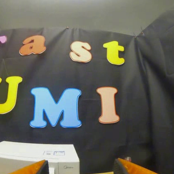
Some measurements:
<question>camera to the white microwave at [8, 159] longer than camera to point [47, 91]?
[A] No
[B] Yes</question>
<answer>[A] No</answer>
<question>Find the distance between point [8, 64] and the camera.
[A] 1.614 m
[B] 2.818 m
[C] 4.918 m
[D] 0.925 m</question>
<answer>[D] 0.925 m</answer>
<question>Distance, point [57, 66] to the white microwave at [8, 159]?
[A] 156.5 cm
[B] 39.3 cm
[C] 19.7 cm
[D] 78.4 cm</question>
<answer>[D] 78.4 cm</answer>
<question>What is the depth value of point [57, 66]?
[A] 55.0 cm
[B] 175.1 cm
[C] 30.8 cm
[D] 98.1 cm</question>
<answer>[D] 98.1 cm</answer>
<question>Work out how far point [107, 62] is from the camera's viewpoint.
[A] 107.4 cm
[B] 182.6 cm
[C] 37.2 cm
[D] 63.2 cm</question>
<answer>[A] 107.4 cm</answer>
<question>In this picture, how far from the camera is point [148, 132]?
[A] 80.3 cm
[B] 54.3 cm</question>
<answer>[A] 80.3 cm</answer>
